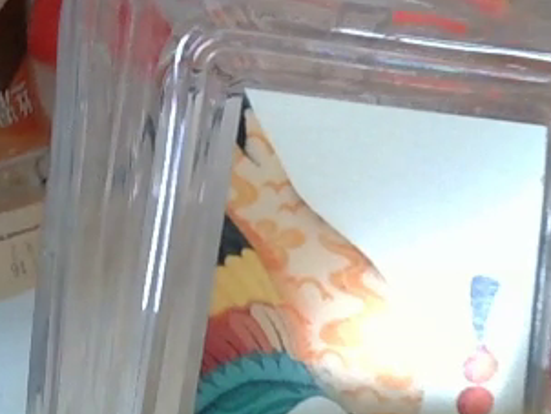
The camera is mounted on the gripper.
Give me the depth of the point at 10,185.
Around 5.7 inches.
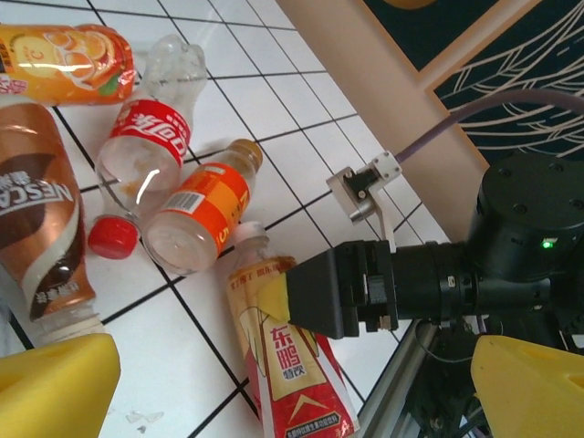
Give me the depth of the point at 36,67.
Around 9.8 inches.
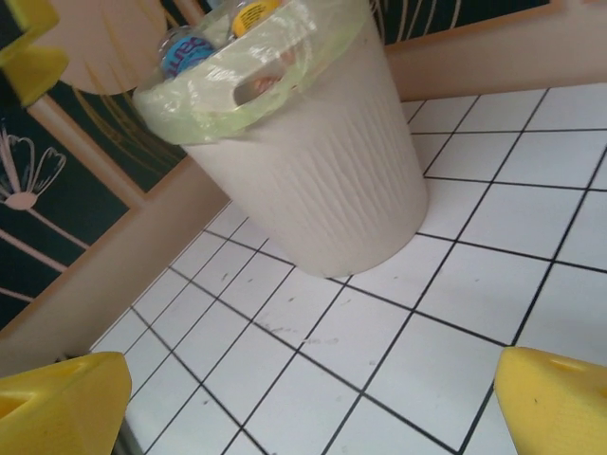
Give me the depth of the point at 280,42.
Around 10.9 inches.
